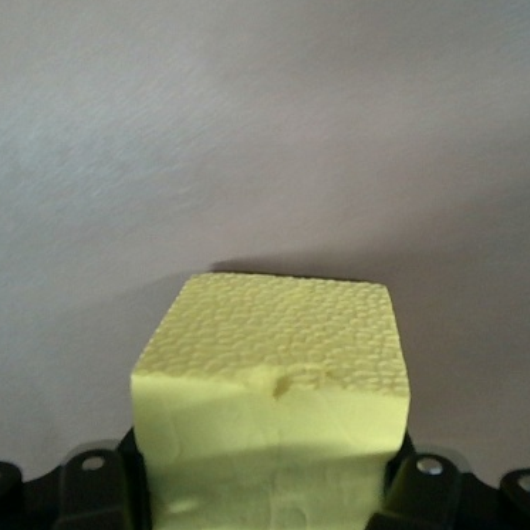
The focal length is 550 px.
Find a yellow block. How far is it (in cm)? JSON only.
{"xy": [272, 391], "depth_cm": 11.6}
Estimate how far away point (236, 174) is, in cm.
17.0
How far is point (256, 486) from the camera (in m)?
0.12
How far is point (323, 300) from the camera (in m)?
0.15
